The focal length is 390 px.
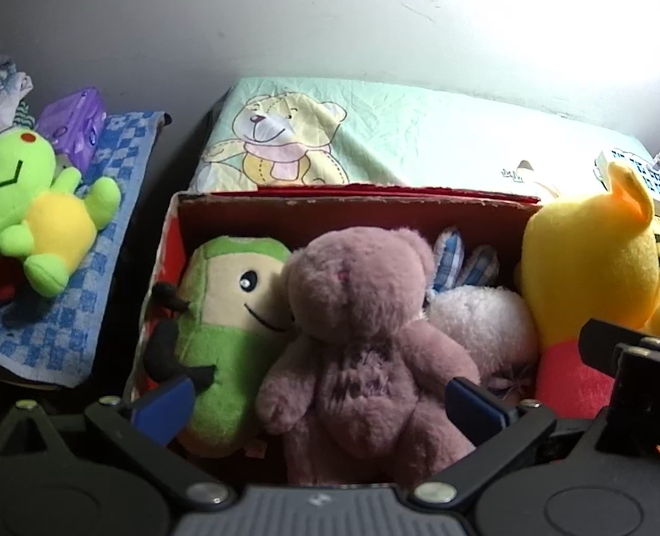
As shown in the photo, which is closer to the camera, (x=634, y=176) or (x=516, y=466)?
(x=516, y=466)

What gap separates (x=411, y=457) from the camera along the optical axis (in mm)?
155

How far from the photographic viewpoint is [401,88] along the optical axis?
1.823ft

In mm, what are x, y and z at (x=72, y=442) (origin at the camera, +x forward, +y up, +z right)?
(76, -44, -66)

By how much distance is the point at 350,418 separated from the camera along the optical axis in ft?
0.508

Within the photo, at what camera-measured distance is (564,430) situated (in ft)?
0.263

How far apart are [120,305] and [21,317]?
120 millimetres

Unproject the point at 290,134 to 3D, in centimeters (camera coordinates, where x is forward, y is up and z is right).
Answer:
(45.7, 16.4, -4.8)

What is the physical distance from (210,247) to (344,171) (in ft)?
0.793

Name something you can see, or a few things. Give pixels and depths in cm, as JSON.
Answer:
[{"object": "red box", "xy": [353, 199], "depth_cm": 22.6}, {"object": "bed", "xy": [416, 131], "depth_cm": 49.1}]

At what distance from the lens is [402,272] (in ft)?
0.540

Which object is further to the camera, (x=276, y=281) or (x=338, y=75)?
(x=338, y=75)

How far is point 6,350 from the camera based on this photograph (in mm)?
277

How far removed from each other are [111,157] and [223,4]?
0.271 meters

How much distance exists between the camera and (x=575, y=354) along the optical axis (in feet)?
0.553

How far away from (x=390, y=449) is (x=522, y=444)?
97mm

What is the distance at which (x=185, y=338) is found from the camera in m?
0.181
